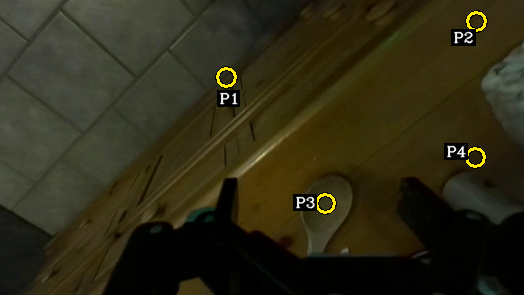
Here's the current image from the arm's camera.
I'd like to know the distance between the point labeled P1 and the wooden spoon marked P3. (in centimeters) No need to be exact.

75

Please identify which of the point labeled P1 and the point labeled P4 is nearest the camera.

point labeled P4

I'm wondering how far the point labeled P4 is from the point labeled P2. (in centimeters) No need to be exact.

14

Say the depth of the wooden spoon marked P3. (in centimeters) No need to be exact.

32

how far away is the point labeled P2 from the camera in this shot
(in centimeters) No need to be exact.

26

